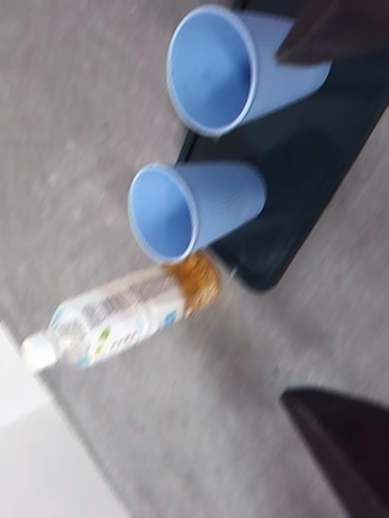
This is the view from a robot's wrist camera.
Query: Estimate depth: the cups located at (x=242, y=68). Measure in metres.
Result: Approximately 0.415m.
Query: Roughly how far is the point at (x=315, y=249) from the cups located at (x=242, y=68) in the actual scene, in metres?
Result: I'd say 0.167m.
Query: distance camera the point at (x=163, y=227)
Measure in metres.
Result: Its depth is about 0.474m.
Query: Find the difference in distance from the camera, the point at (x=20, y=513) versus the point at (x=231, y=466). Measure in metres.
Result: 0.655m behind.
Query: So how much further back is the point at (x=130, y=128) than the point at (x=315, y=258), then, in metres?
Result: The gap is 0.126m.
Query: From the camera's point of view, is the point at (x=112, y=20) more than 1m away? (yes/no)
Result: No
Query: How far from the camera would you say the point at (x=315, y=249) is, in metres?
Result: Estimated at 0.467m.
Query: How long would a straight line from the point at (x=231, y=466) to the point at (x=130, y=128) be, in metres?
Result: My estimate is 0.417m.
